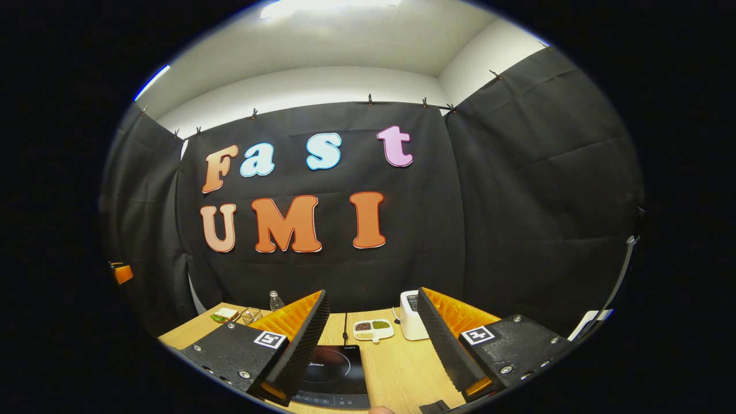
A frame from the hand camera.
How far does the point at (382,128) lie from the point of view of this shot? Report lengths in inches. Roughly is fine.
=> ~41 inches
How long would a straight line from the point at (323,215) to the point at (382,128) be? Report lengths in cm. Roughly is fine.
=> ~69 centimeters
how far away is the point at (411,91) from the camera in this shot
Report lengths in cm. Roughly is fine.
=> ~126 centimeters
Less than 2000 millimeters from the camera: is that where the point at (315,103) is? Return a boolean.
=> true
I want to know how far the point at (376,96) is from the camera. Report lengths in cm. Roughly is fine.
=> ~116 centimeters
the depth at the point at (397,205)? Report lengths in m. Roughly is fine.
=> ~1.00 meters
